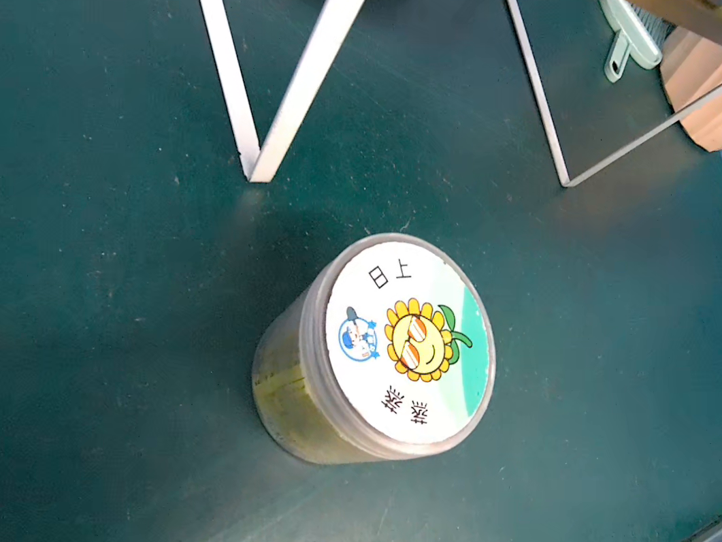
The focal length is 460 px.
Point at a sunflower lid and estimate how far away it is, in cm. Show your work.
Pixel: (409, 338)
Edge pixels: (366, 249), (451, 437)
Span in the image = sqrt((451 - 366)**2 + (437 - 249)**2) = 206 px
Physical span ~ 7.2 cm
Distance = focal length * physical span / span in the image = 460 * 7.2 / 206 = 16.1 cm
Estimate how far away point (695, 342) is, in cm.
46.6
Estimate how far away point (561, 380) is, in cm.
33.9
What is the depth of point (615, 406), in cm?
36.9
